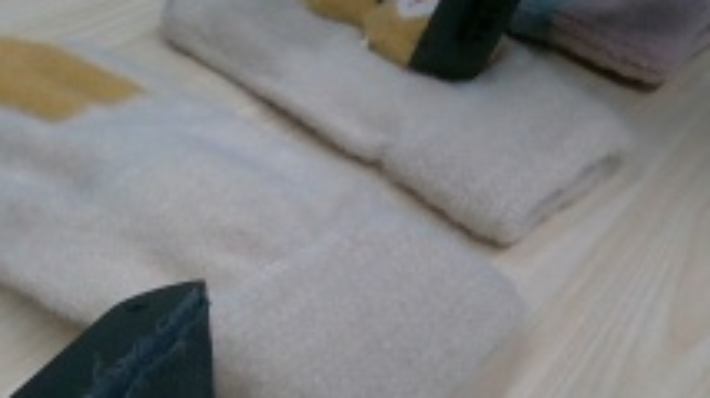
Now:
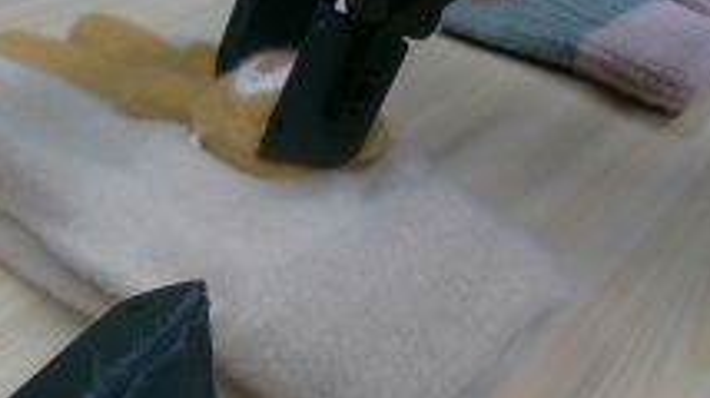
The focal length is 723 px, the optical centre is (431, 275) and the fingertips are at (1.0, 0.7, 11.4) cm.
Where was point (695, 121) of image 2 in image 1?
[673, 93]
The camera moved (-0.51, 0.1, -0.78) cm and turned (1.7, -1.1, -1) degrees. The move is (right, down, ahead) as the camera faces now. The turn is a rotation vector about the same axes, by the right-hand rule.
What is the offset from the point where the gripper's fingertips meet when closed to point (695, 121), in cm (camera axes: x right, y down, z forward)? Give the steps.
In image 1: (673, 93)
Lens distortion: small
With the camera's turn undone = (673, 93) rotated by (-1.7, 1.1, 1) degrees = (690, 119)
Parallax in x = 690 − 695 = -5 px, too small to triangulate
Estimated depth ≈ 29.5 cm
Right of the camera = (x − centre x) × depth ÷ focal length = (695 − 431) × 29.5 ÷ 723 = 10.8 cm
Down from the camera = (y − centre y) × depth ÷ focal length = (121 − 275) × 29.5 ÷ 723 = -6.3 cm
Offset = (right, down, depth) − fingertips = (10.8, -6.3, 29.5) − (1.0, 0.7, 11.4) = (9.8, -7.0, 18.1) cm
Is that point where the fingertips would close? no
